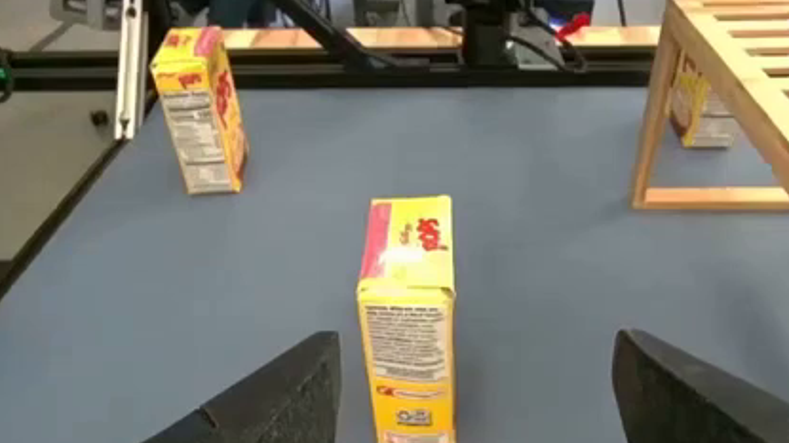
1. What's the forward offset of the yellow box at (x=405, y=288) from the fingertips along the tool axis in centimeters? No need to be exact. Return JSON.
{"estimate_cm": 15}
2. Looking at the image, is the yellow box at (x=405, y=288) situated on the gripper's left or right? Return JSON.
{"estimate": "left"}
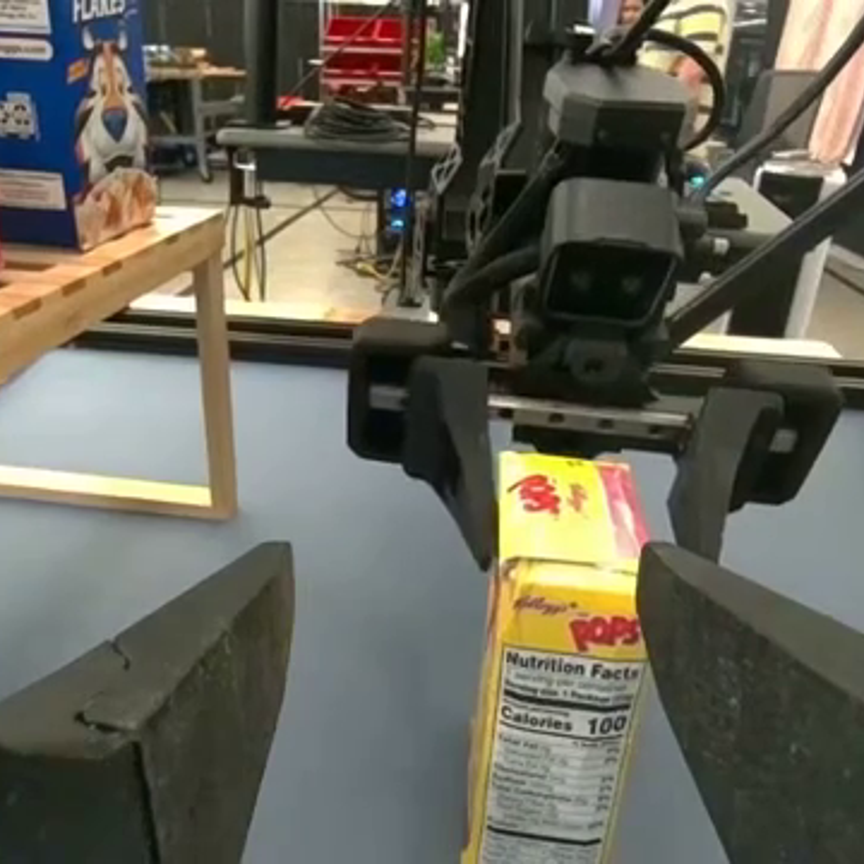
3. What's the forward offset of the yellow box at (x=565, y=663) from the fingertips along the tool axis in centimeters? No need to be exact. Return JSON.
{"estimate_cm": 7}
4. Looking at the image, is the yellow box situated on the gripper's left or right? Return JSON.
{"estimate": "right"}
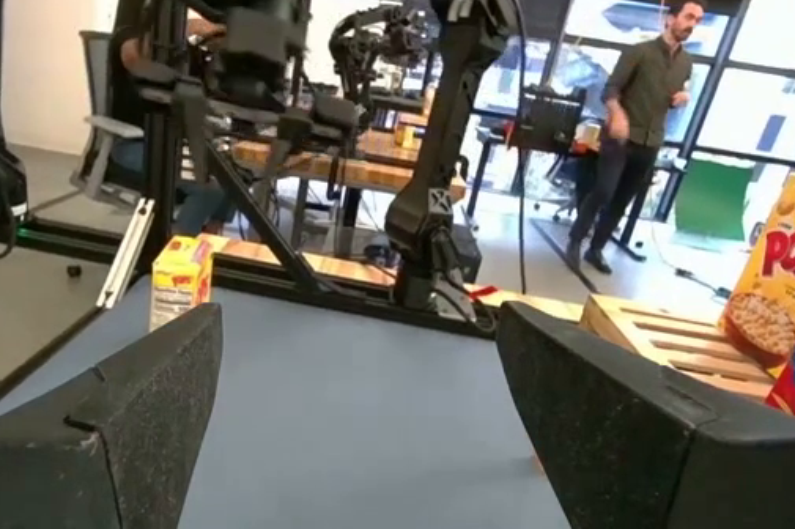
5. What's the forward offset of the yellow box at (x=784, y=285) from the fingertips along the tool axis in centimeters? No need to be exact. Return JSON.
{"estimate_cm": 19}
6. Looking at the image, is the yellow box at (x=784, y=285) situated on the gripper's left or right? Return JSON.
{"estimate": "right"}
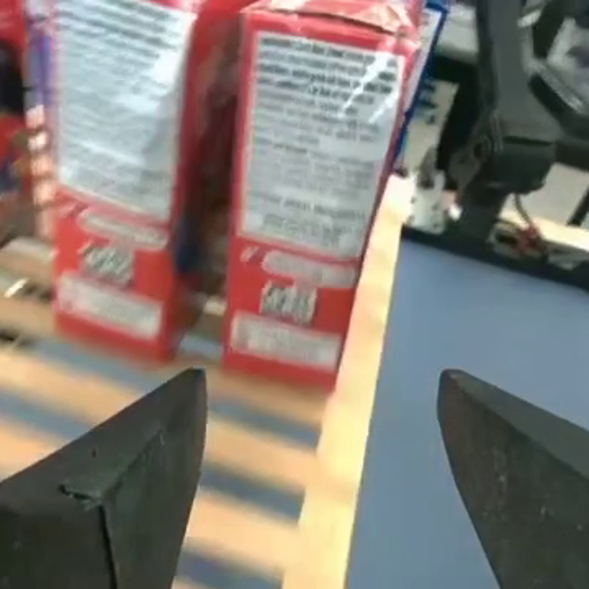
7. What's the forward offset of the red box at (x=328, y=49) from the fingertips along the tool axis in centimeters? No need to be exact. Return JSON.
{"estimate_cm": 4}
